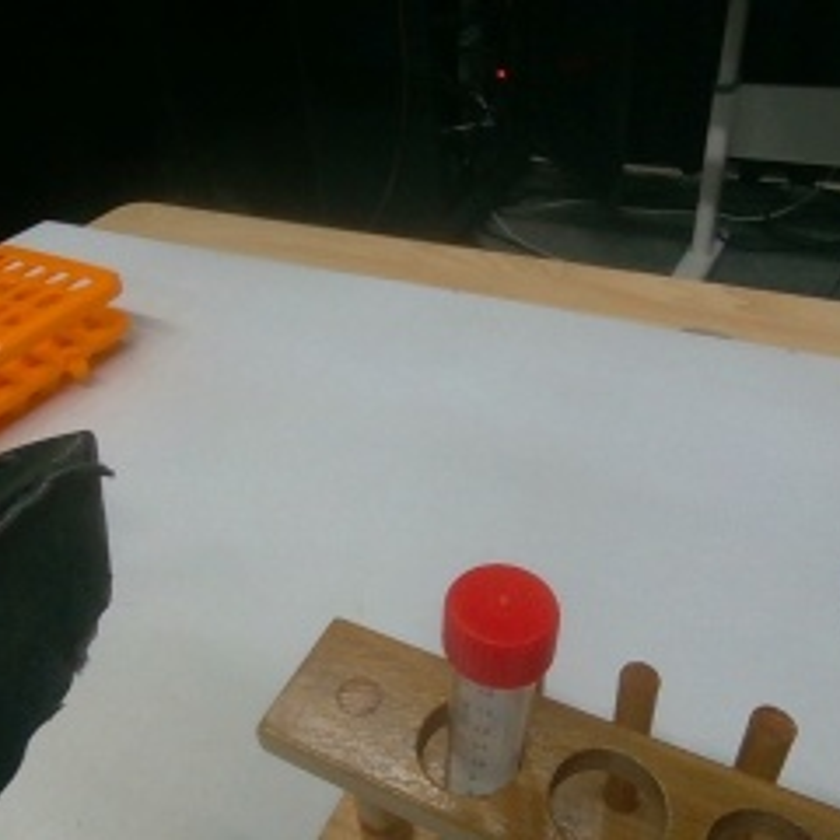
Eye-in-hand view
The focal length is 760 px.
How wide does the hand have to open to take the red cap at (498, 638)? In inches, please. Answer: 0.7 in
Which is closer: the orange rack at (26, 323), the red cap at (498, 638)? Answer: the red cap
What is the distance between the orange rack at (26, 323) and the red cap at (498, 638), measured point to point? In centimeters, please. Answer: 37.1 cm
